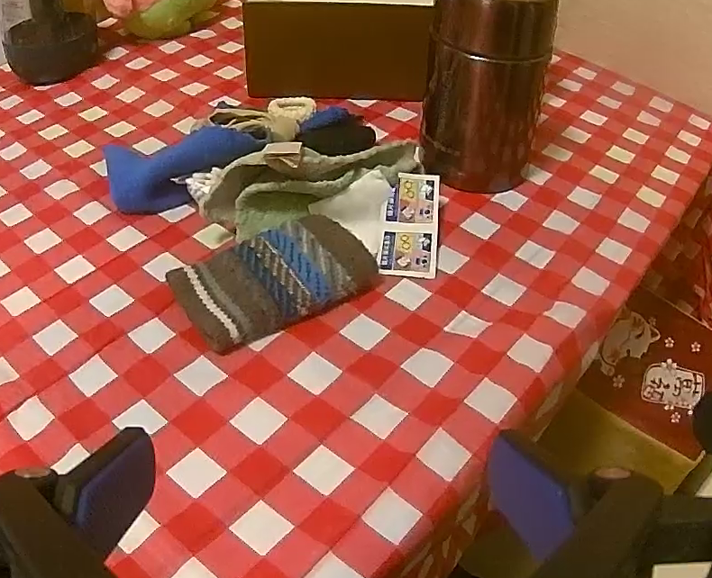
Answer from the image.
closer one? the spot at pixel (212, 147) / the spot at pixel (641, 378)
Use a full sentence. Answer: Comparing the spot at pixel (212, 147) with the spot at pixel (641, 378), the nearer to the camera is the spot at pixel (212, 147).
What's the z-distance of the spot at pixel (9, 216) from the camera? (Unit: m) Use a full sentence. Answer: From the lens, the spot at pixel (9, 216) is about 0.565m away.
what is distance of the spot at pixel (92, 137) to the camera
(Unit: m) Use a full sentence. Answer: From where the picture was taken, the spot at pixel (92, 137) is about 0.672m away.
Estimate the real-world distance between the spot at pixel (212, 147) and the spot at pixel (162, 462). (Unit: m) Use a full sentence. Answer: Taking depth into account, the spot at pixel (212, 147) and the spot at pixel (162, 462) are 0.283m apart.
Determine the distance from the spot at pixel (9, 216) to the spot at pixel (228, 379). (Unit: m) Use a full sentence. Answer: As the crow flies, the spot at pixel (9, 216) to the spot at pixel (228, 379) is 0.292m.
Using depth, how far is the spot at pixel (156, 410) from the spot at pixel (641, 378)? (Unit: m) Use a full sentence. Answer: Measured in 3D, the distance from the spot at pixel (156, 410) to the spot at pixel (641, 378) is 0.598m.
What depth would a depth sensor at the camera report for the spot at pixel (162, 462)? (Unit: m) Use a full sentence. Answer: In camera coordinates, the spot at pixel (162, 462) has a depth of 0.398m.
